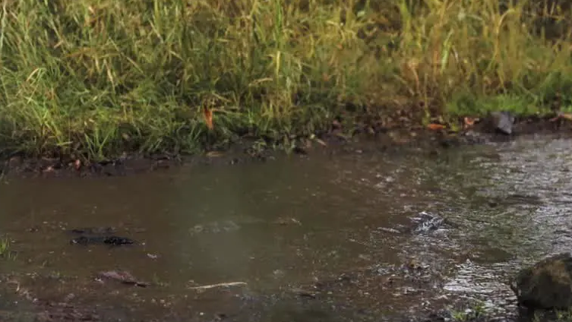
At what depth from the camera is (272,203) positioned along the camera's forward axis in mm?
4964

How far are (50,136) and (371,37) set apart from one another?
2524mm

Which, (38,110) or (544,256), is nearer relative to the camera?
(544,256)

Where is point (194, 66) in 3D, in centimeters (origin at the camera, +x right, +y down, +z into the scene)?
(-48, -50, 625)

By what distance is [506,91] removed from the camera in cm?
691

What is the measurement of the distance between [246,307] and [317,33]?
11.1ft

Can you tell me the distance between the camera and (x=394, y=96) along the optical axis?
6.65 m

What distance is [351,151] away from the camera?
6.02 metres

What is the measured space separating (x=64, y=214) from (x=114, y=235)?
45 centimetres

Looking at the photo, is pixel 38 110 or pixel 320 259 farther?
pixel 38 110

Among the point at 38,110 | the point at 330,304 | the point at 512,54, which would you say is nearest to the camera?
the point at 330,304

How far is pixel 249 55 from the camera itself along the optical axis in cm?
633

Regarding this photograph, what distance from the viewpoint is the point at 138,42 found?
615 cm

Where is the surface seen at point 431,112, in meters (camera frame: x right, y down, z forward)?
(0.83, -0.28, 6.70)

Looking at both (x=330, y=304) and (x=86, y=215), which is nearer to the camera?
(x=330, y=304)

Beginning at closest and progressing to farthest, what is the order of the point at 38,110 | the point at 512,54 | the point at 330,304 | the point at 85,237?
the point at 330,304 < the point at 85,237 < the point at 38,110 < the point at 512,54

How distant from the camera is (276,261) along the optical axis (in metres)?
4.07

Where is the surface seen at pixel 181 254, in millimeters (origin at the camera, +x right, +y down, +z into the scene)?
(-369, 331, 4182)

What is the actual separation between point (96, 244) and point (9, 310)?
83 cm

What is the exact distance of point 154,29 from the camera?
616 centimetres

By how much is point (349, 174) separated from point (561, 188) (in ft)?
3.26

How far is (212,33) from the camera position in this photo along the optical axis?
6.45 meters

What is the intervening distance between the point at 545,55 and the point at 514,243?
3329 millimetres
